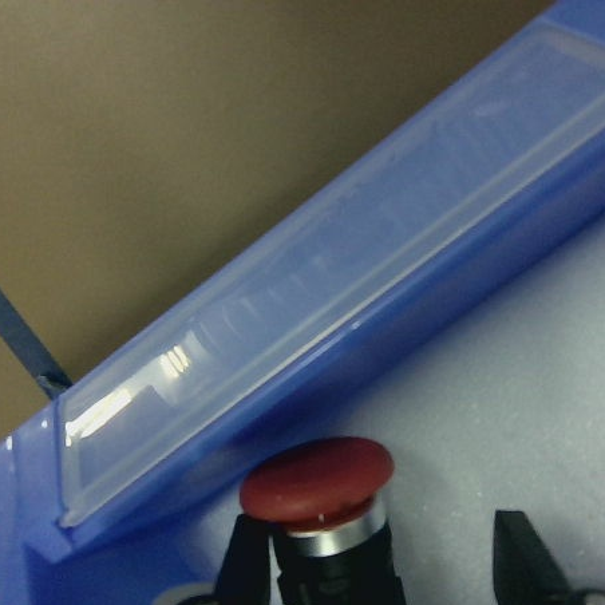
The length of the red button near (319, 482) is about four centimetres.
The camera is separated from the red button near (319, 482) by fifteen centimetres.
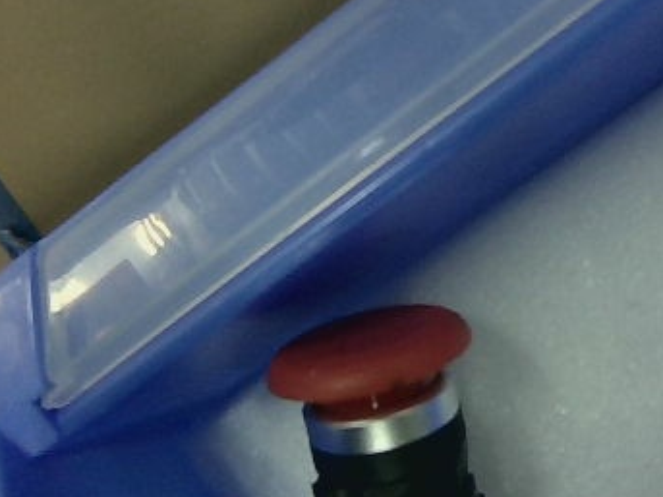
The camera is separated from the red button near (375, 360) by sixteen centimetres.
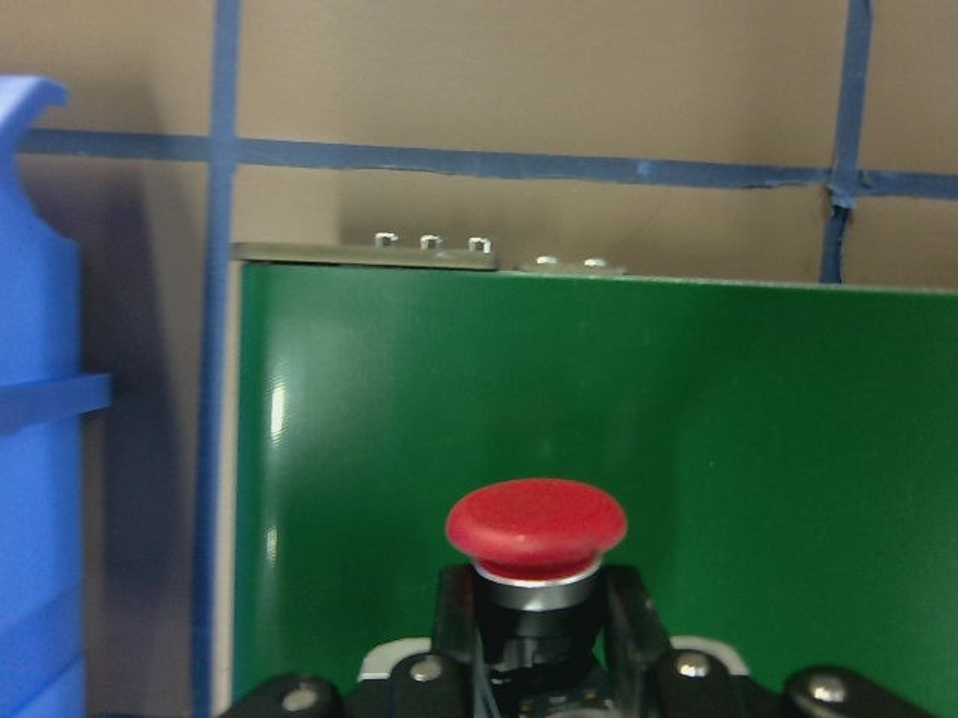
The camera is separated from the blue bin near (45, 389) by twenty-four centimetres.
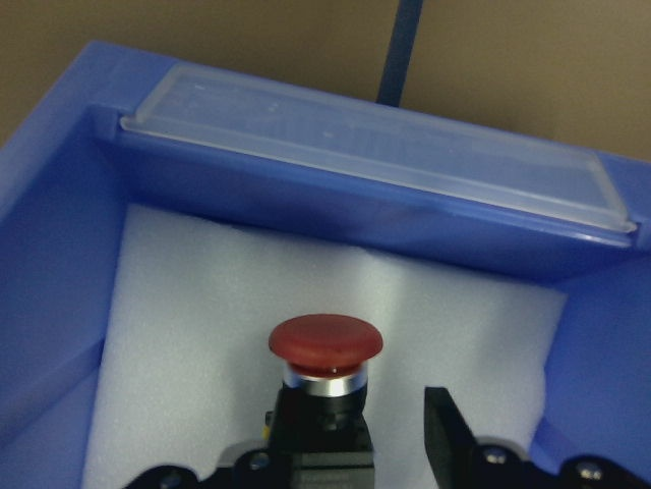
The camera is separated from the blue bin near (136, 126) by fourteen centimetres.
